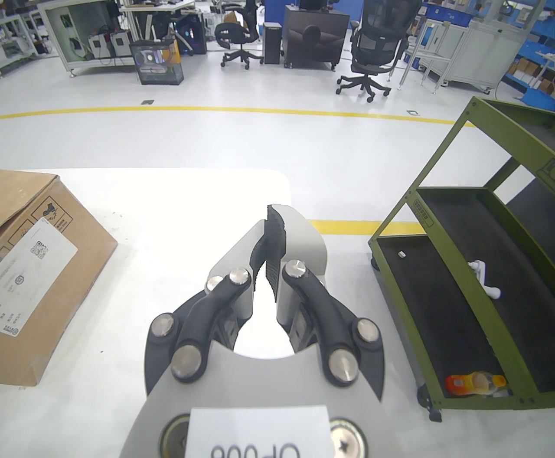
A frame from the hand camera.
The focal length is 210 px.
How far off is the surface at [211, 337] from whoever took this picture? Use a full sentence.
Answer:
The surface at [211, 337] is at a depth of 0.06m.
Tell me whether the surface at [325, 48] is closer to the camera than the surface at [178, 133]. Answer yes or no.
Answer:
no
Tell me the distance between the camera and the surface at [454, 83]. Use a full sentence.
Answer:
Looking through the camera, the surface at [454, 83] is about 2.88m away.
Compare the surface at [378, 62] with the surface at [357, 290]: which one is closer to the camera? Use a full sentence.
Answer:
Out of the surface at [378, 62] and the surface at [357, 290], closest to the camera is the surface at [357, 290].
Tell me how far into the scene the surface at [122, 118] sits, measured from the camera. Use a full sentence.
Answer:
The surface at [122, 118] has a depth from the camera of 1.81m.
